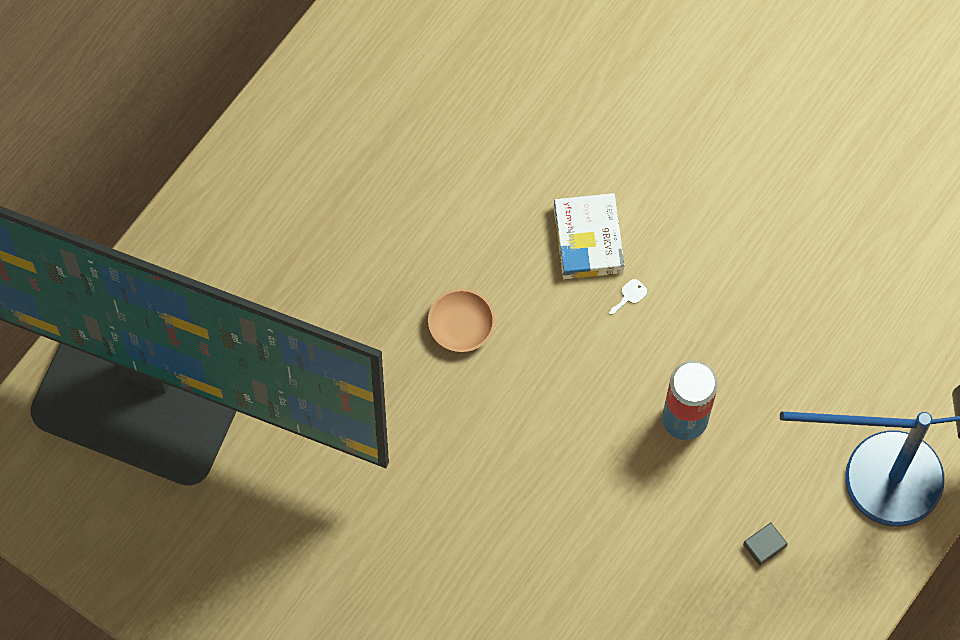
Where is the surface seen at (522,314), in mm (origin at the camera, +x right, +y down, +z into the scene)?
(49, -6, 3392)

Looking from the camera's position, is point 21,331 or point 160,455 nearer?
point 160,455

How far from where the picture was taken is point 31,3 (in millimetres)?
4242

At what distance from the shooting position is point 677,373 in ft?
10.591

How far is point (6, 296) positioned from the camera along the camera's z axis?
125.67 inches

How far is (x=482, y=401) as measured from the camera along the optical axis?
11.010ft

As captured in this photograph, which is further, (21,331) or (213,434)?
(21,331)

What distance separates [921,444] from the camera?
10.922ft

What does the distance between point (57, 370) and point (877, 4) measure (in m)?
1.075

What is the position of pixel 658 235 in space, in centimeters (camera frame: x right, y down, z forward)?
(20.9, -9.9, 342.7)

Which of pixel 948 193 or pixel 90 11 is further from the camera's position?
pixel 90 11

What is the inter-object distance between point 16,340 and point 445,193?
34.92 inches

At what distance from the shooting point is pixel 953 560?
3.974 metres

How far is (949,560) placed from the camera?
3.974m

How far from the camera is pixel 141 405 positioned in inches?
131.47

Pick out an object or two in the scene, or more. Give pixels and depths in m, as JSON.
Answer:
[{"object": "can", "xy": [689, 400], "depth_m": 3.218}, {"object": "bowl", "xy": [461, 320], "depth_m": 3.385}]

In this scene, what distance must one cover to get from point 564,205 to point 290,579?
542mm

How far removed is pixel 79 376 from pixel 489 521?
0.499 m
